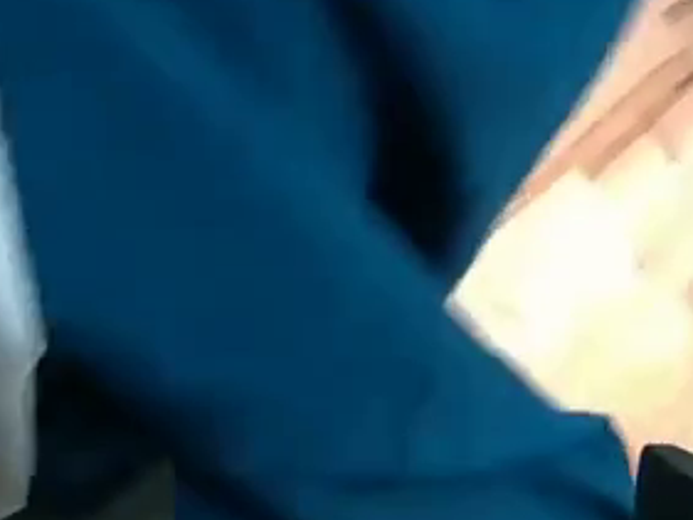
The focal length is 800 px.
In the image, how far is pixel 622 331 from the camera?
40.3 cm

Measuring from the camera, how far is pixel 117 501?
8.4 cm

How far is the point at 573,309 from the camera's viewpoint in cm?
39.8

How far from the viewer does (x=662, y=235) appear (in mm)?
457

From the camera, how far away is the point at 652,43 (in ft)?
1.819

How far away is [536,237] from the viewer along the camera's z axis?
414 millimetres

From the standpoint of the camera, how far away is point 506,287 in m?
0.387

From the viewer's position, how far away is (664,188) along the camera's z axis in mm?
480

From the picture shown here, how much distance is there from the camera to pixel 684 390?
39.9 centimetres
